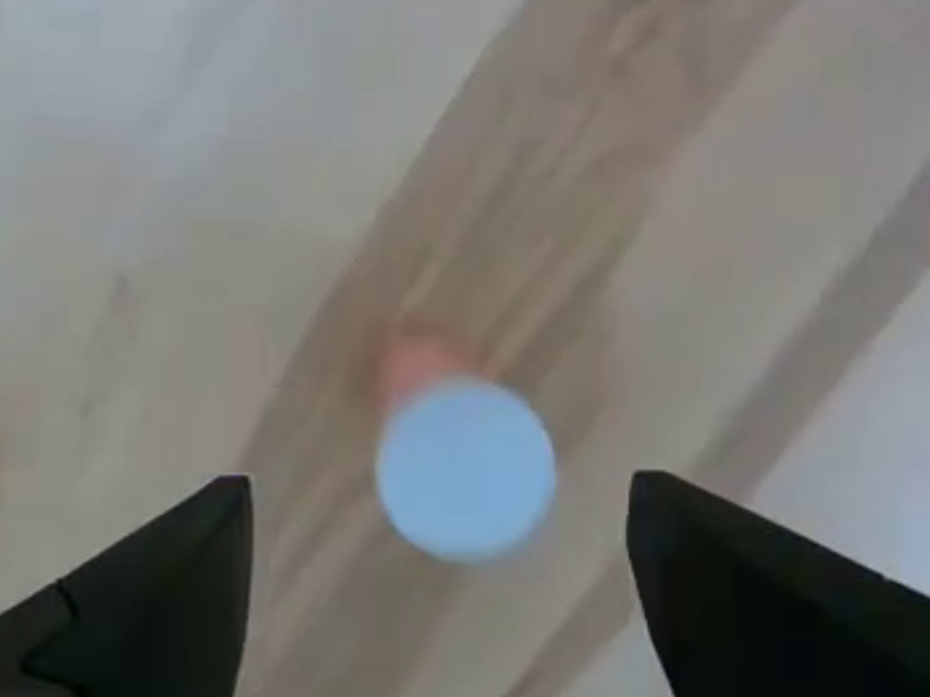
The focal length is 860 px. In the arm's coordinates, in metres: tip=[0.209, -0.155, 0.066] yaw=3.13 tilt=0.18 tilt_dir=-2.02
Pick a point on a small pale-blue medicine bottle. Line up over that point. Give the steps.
Small pale-blue medicine bottle: at (466, 468)
Going straight down, the gripper lands at: (424, 475)
Offset right in the picture: about 0.007 m
Offset up in the picture: about 0.001 m
Picture right, in the arm's axes = (cos(yaw), sin(yaw)) = (cos(3.13), sin(3.13)) = (-1.000, 0.012)
Picture up, in the arm's axes = (-sin(yaw), cos(yaw)) = (-0.012, -1.000)
Move = offset right * picture right + offset up * picture up = 0.007 * (-1.000, 0.012) + 0.001 * (-0.012, -1.000) = (-0.007, -0.001) m
Goal = tip + move = (0.209, -0.155) + (-0.007, -0.001) = (0.202, -0.156) m
Length of the move = sqrt((-0.007)^2 + (-0.001)^2) = 0.007 m
Lined up before the move (within 0.02 m)? 0.007 < 0.02, so yes
